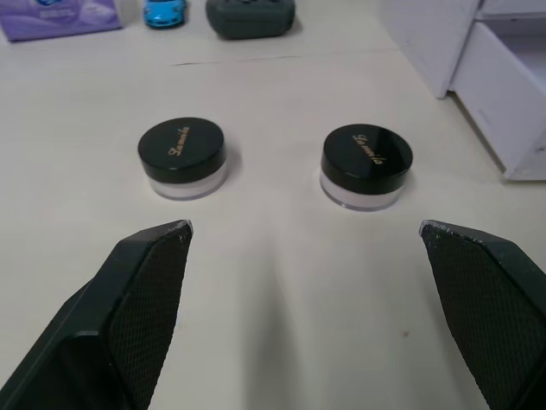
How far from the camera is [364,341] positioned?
14.7 cm

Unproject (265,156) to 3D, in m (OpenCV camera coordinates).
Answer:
(-0.005, -0.033, 0.233)

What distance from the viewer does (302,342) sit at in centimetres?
14.9

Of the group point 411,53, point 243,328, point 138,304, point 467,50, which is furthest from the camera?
point 411,53

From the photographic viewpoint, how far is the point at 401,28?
338mm

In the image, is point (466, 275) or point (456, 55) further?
point (456, 55)

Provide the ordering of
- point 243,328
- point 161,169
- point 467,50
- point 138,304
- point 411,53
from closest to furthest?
point 138,304 < point 243,328 < point 161,169 < point 467,50 < point 411,53

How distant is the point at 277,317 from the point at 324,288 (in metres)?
0.027

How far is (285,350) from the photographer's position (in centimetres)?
14.7

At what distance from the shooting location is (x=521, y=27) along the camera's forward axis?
0.245 m

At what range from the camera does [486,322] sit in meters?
0.071

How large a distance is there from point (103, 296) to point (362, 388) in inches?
4.47

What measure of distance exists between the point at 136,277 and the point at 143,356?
1.6cm

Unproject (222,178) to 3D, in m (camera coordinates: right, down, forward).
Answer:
(-0.032, -0.017, 0.217)

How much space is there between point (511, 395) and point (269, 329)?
4.05 inches

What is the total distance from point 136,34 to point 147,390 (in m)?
0.408

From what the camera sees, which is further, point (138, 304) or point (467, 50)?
point (467, 50)

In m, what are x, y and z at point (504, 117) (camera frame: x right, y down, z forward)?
(0.145, -0.055, 0.210)

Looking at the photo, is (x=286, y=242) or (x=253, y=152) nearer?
(x=286, y=242)

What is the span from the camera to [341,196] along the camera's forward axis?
20.1 centimetres

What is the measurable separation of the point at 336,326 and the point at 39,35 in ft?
1.429

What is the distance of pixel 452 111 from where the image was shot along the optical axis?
25.9cm

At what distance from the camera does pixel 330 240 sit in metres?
0.185
